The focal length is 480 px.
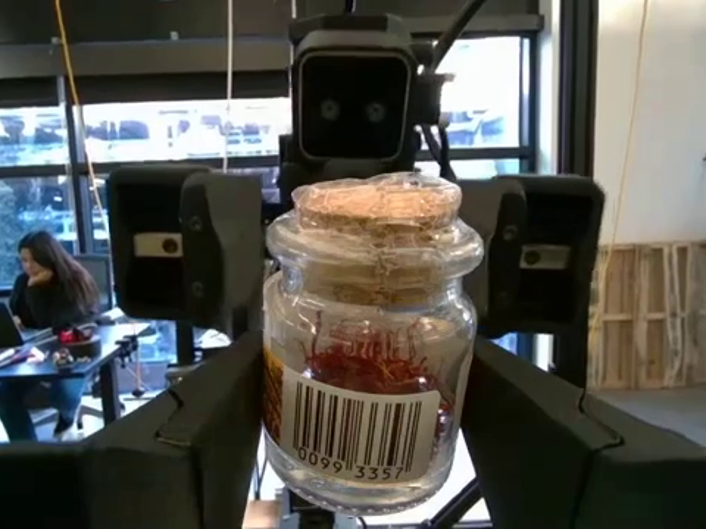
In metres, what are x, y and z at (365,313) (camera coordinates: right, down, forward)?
(0.002, 0.008, 0.078)

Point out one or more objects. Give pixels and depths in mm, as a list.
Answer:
- cork-stoppered saffron jar (371, 346): 78 mm
- person (44, 301): 2243 mm

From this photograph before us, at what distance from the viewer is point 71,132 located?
3.178m

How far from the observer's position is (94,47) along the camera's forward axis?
3081 mm

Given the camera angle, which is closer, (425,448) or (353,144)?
(425,448)

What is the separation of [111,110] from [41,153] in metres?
0.589

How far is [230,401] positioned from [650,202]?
427.5 cm

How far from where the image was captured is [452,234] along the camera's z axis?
0.270ft

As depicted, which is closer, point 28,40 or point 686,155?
point 28,40

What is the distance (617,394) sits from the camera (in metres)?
3.636

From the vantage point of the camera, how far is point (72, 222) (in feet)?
10.716

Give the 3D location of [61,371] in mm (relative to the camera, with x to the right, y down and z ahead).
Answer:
(-1183, 432, 1820)

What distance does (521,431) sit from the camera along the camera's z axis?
74 mm

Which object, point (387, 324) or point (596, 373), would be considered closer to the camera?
point (387, 324)

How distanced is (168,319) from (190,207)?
0.051m

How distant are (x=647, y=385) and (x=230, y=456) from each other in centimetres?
444.8

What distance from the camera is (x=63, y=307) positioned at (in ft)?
7.319

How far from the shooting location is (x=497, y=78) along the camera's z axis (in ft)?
12.499
